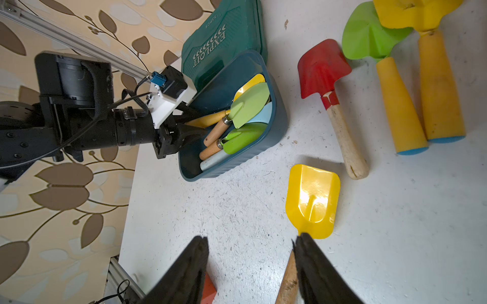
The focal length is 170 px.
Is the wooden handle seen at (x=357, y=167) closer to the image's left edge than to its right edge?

no

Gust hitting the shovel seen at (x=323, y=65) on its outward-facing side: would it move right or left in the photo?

left

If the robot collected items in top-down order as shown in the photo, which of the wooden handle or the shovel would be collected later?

the wooden handle

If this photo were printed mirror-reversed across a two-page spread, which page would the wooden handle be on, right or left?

left

